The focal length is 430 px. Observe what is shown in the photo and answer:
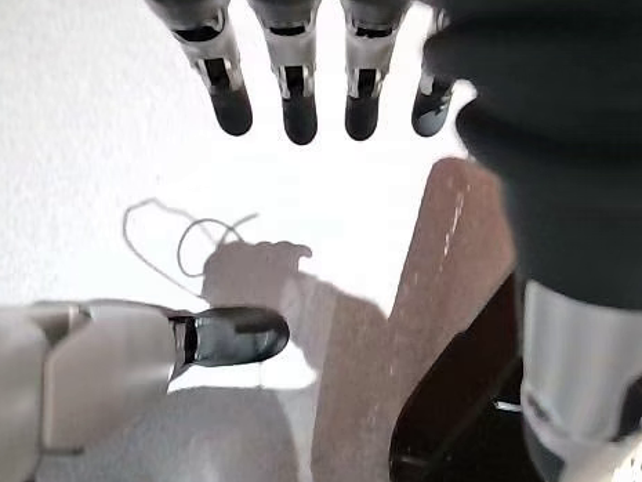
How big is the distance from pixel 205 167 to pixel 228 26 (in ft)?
1.42

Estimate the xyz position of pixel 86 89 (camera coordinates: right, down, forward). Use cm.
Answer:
(-28.9, -18.6, 53.1)

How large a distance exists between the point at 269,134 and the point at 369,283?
0.23m

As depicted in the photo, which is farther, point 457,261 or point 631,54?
point 457,261

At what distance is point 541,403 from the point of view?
87mm

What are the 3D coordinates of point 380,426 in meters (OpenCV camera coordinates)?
(0.073, 0.230, 0.533)

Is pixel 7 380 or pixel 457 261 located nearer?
pixel 7 380

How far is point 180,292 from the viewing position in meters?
0.52

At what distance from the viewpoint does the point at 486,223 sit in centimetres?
59.2

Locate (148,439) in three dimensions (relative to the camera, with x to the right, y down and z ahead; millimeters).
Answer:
(-200, 230, 489)

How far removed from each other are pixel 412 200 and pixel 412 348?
0.633ft

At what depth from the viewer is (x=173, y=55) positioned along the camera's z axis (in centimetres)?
55.2

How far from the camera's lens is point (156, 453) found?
488 millimetres

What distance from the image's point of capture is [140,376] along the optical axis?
0.26 meters

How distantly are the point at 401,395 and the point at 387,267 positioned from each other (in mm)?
163

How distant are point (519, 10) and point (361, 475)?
564 millimetres

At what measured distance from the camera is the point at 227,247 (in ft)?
1.76

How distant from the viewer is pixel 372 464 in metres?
0.53

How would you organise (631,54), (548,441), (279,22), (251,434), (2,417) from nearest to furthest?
(631,54), (548,441), (279,22), (2,417), (251,434)

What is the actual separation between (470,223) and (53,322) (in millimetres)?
508

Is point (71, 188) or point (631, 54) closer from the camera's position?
point (631, 54)

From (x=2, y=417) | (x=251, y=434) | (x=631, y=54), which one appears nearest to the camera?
(x=631, y=54)

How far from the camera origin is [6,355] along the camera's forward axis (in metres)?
0.17
